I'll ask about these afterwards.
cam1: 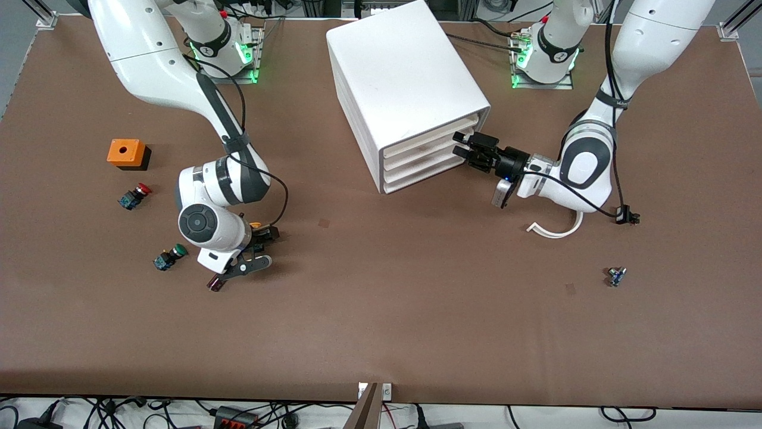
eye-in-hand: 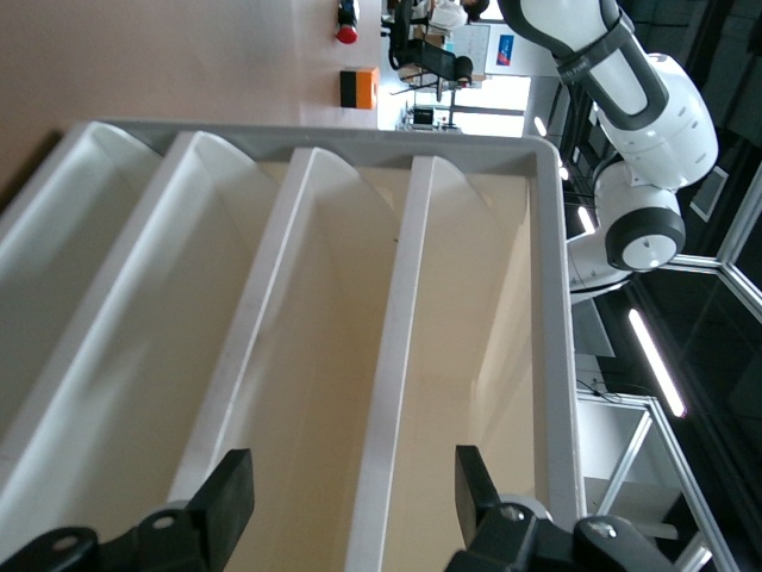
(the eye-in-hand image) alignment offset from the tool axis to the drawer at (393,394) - Right: 0.014 m, up: 0.021 m.
